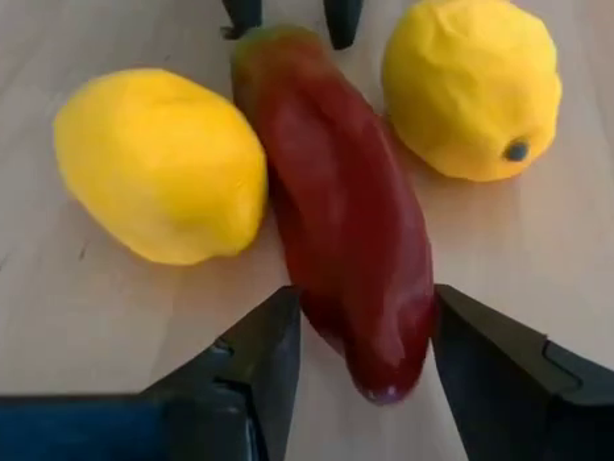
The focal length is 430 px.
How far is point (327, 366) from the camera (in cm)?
12.0
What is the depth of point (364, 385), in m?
0.095
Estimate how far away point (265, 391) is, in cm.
7.1
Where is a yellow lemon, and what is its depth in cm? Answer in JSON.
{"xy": [160, 156], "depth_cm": 10.2}
